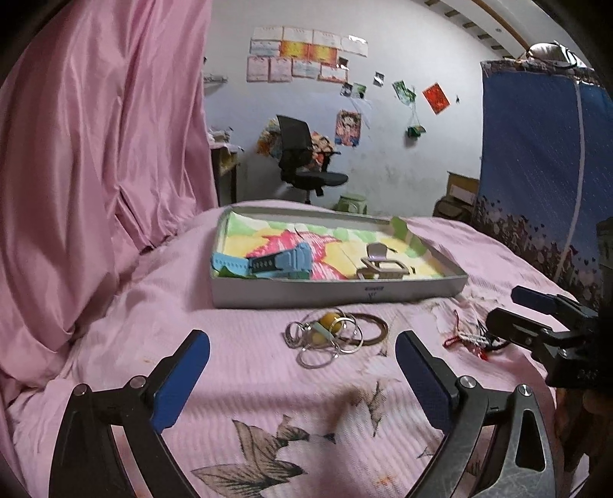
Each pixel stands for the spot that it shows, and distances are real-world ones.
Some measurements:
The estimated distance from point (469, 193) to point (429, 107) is one thousand three hundred ninety-four millimetres.
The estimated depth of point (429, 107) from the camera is one thousand nine hundred twenty-three millimetres.
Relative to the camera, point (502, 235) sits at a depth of one thousand nine millimetres.
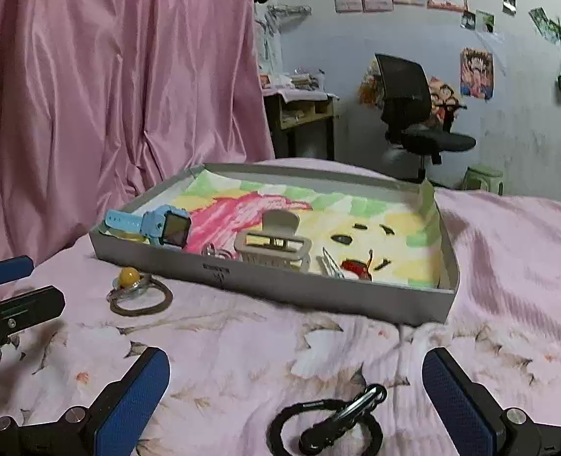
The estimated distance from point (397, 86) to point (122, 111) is one thousand four hundred seventy-three millimetres.
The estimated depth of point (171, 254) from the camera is two hundred thirty-seven millimetres.
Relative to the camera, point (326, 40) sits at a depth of one thousand eight hundred fifty-nine millimetres.
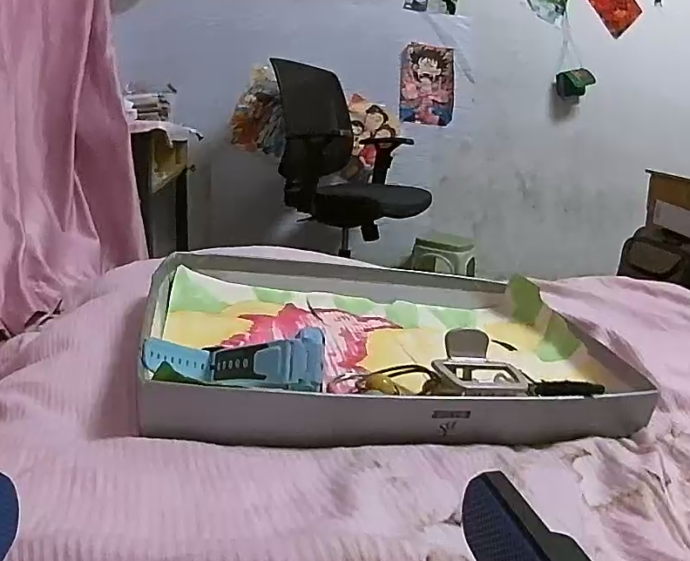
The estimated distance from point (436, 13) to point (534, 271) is one thousand three hundred eight millimetres.
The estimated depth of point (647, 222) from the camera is one thousand seven hundred eighty-five millimetres.
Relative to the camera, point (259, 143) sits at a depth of two thousand one hundred ninety-three millimetres.
